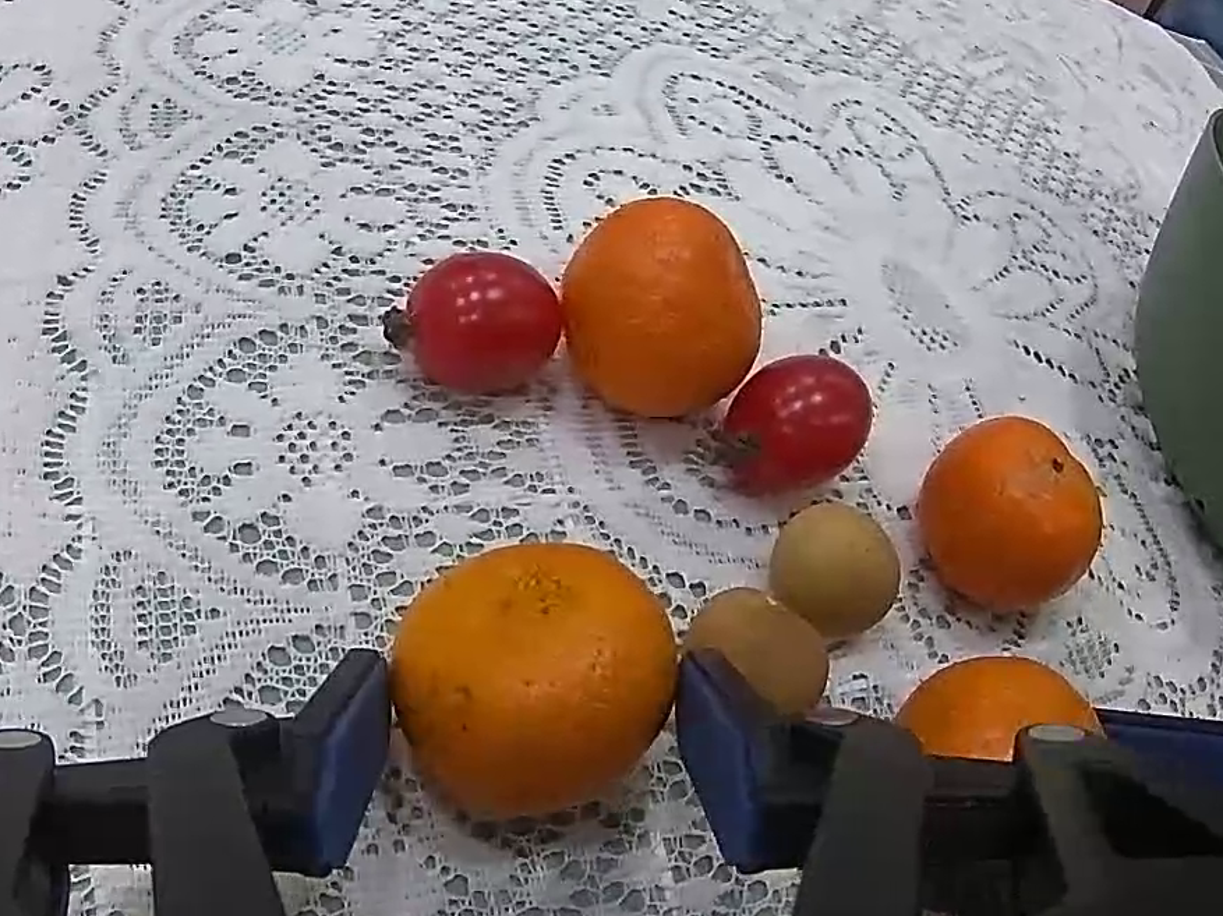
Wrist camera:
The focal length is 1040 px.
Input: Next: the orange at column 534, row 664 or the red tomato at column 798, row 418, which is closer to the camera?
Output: orange
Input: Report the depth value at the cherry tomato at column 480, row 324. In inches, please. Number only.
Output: 8.3
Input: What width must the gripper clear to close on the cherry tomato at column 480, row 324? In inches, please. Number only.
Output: 1.3
